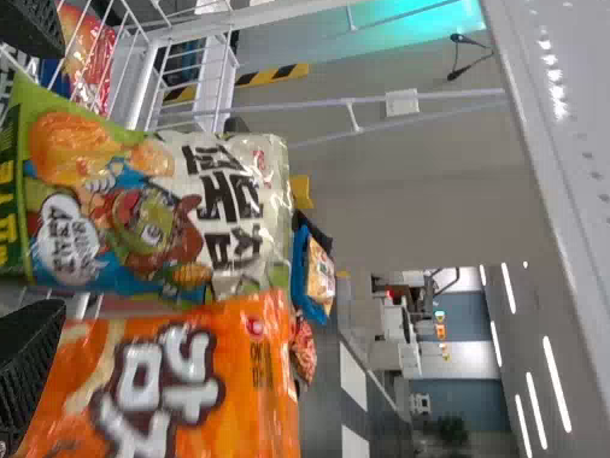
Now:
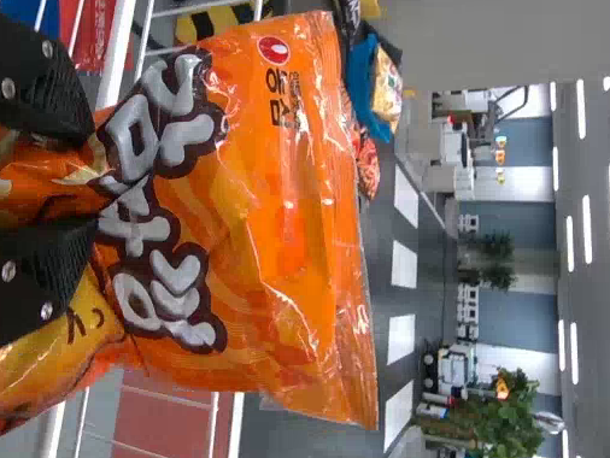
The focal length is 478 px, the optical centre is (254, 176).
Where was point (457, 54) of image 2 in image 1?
[382, 241]
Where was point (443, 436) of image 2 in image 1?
out of view
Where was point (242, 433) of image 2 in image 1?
out of view
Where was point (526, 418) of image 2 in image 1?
out of view
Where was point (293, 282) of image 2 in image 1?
out of view
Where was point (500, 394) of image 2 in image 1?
out of view
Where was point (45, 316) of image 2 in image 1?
out of view
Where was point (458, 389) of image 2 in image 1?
out of view
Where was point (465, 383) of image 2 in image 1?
out of view
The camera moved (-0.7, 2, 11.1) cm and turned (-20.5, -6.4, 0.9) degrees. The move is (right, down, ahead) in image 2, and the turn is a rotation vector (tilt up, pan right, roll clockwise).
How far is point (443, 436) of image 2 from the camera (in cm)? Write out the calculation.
Same point in image 1: out of view, so can't triangulate
Depth: about 685.3 cm
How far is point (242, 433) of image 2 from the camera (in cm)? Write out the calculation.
Same point in image 1: out of view, so can't triangulate
Depth: about 240.4 cm
